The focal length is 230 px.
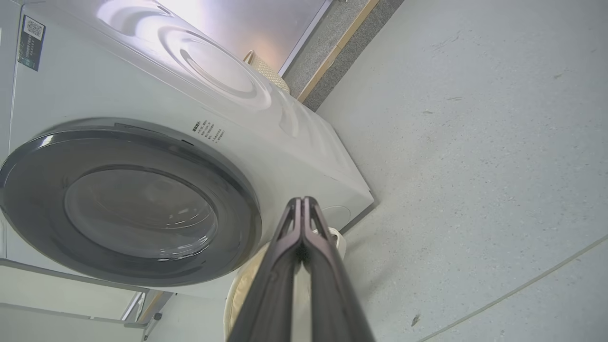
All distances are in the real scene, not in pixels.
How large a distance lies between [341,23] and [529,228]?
0.995 m

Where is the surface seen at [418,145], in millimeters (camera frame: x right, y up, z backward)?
(304, 61, -604)

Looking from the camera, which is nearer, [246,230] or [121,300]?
[246,230]

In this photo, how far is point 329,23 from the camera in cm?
108.4

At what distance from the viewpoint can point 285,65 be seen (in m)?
1.266

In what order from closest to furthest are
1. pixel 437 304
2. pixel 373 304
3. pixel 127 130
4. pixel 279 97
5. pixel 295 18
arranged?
pixel 127 130 → pixel 437 304 → pixel 373 304 → pixel 279 97 → pixel 295 18

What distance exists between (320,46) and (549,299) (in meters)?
1.105

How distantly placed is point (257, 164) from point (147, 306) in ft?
7.166

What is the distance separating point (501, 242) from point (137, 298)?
2.845 meters

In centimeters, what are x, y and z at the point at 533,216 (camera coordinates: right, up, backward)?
(37.8, -7.7, -36.5)

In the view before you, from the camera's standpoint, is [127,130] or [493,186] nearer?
[127,130]

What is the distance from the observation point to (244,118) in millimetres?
446

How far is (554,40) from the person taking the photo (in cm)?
43.9

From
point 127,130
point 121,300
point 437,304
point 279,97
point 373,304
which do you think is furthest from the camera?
point 121,300

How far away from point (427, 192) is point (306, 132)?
333 mm

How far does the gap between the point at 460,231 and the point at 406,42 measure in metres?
0.682

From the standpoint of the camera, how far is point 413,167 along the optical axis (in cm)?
58.9

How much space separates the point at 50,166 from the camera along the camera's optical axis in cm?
37.2

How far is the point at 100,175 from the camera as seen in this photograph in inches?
17.23

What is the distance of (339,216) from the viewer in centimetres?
62.0

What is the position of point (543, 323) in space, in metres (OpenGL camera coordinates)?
(0.340, -0.217, -0.303)

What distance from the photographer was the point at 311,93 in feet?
3.564

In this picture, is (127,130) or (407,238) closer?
(127,130)
